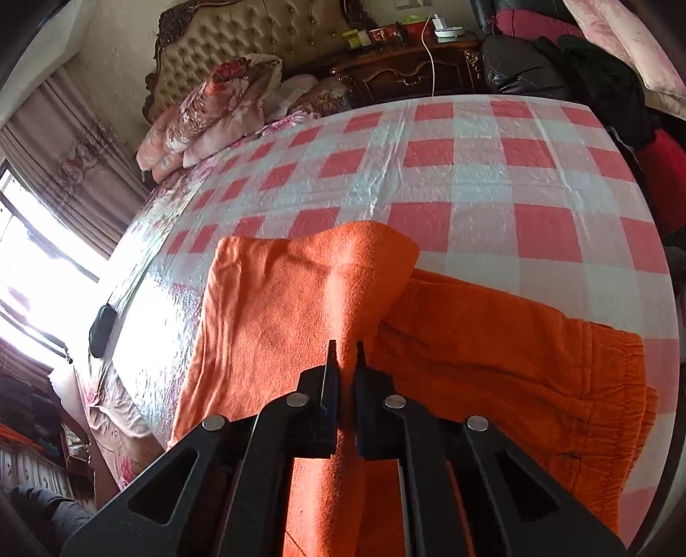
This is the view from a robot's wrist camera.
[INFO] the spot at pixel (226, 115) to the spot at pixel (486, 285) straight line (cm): 125.1
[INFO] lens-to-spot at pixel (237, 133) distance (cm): 100.2
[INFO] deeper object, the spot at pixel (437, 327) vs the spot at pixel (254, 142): spot at pixel (254, 142)
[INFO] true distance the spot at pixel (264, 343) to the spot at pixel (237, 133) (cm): 118.6
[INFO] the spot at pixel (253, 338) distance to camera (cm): 19.1
